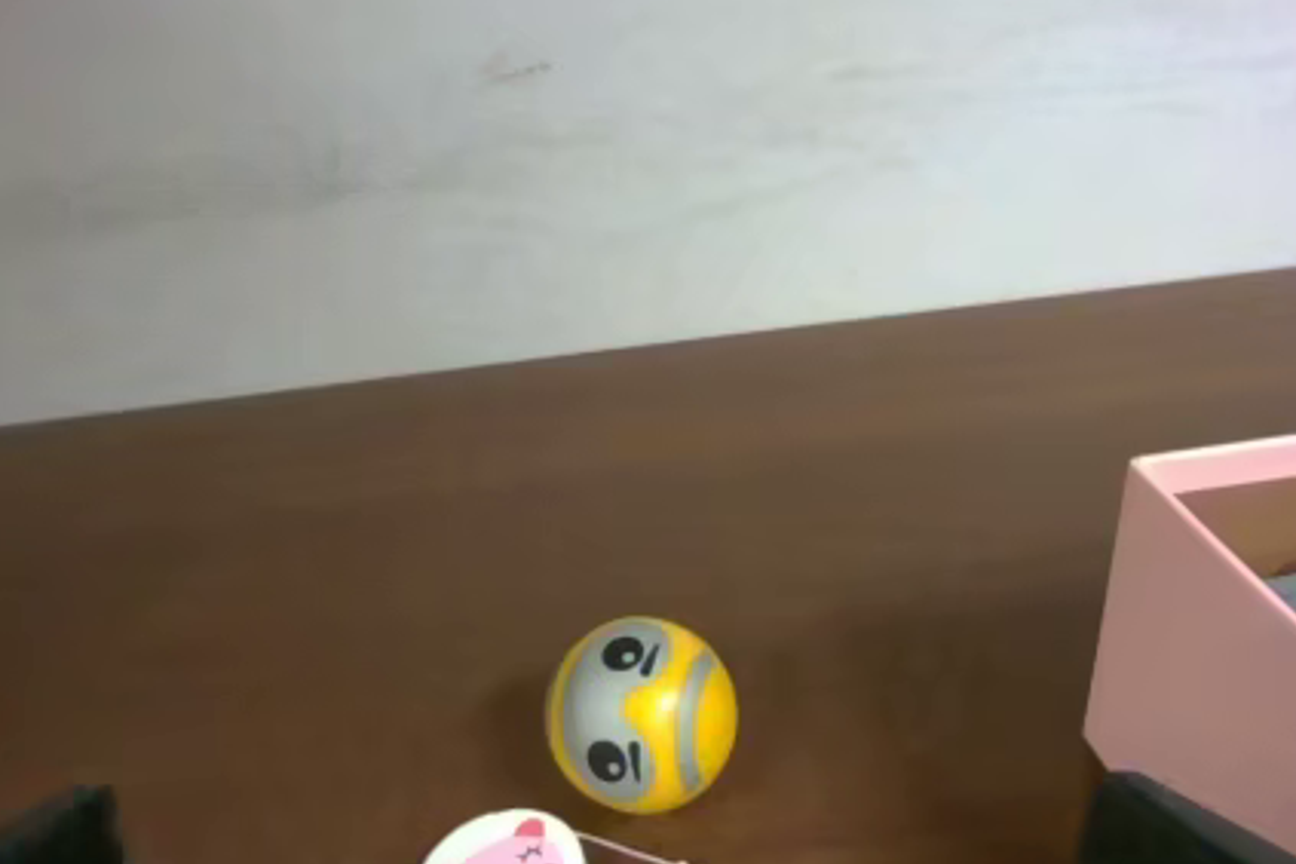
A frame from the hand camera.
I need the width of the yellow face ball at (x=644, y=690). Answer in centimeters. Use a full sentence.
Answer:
For the yellow face ball at (x=644, y=690), the width is 6 cm.
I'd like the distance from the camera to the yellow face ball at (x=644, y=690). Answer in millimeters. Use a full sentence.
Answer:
The yellow face ball at (x=644, y=690) appears at a camera distance of 282 mm.
